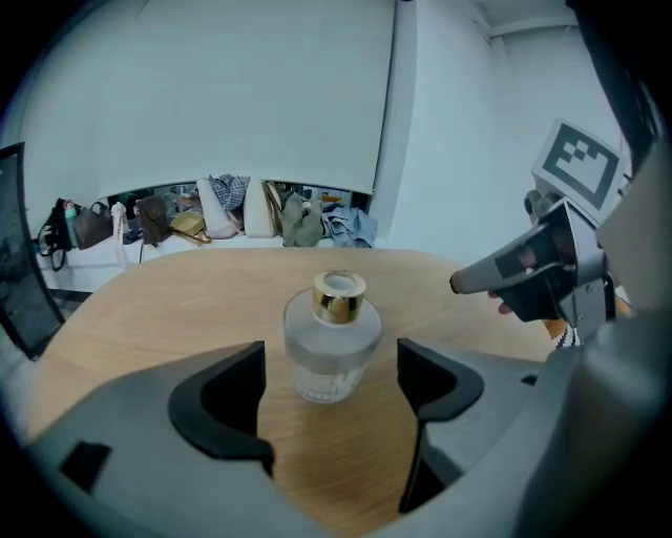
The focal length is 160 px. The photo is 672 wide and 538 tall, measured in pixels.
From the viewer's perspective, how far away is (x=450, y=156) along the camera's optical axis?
0.712 meters

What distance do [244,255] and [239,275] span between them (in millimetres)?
89

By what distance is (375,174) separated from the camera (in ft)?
2.896

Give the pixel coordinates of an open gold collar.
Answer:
[341, 294]

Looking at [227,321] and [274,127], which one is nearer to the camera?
[227,321]

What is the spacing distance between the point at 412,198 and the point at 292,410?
3.098 ft

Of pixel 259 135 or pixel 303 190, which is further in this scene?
pixel 303 190

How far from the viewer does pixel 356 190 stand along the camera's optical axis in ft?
2.889

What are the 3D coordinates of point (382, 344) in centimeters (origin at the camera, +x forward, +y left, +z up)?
(18.2, -5.8, -9.6)

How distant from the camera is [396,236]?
859 millimetres

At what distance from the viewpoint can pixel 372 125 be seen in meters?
0.721

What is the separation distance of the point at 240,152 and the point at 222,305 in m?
0.773

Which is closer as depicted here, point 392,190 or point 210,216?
point 210,216

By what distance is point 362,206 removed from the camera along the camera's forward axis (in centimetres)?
104.9

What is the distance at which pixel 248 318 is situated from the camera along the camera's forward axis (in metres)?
0.181

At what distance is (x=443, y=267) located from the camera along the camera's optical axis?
0.456 metres

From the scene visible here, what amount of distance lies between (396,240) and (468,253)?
74.2 cm

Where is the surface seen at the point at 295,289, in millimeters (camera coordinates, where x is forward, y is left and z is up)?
(253, 65, -37)
